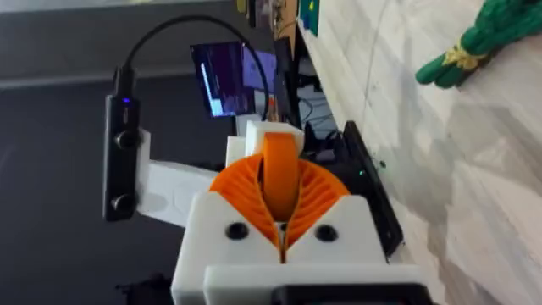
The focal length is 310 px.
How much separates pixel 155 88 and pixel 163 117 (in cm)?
44.5

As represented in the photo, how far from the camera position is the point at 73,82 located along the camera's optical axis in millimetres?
3115

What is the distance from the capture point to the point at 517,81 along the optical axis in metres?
0.19

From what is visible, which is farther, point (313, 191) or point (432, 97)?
point (432, 97)

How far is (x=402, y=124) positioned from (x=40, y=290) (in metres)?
2.30

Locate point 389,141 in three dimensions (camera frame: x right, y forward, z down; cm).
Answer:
(13.8, 37.1, -0.8)

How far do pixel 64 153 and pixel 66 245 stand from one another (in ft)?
2.81

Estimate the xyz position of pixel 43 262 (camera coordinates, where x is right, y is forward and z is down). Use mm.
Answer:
(-1442, 1931, 713)

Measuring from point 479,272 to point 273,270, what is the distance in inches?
8.51

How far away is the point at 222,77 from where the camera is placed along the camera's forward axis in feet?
6.74

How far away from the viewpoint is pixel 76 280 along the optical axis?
1.86 meters

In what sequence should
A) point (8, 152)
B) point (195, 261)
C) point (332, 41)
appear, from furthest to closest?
point (8, 152)
point (332, 41)
point (195, 261)

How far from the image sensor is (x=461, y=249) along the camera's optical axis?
26.1cm

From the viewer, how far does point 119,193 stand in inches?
12.03

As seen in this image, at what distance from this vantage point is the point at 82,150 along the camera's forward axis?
2.53 metres

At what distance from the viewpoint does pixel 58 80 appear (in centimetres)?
312.7

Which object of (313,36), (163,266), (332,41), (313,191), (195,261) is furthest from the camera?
(163,266)

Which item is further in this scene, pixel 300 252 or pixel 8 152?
pixel 8 152

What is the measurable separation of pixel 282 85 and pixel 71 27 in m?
2.88

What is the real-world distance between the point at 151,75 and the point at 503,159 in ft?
11.27

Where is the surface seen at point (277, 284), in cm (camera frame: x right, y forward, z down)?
(0.1, 10.6, 4.7)

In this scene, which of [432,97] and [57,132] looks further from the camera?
[57,132]

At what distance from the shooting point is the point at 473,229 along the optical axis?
24.5 cm
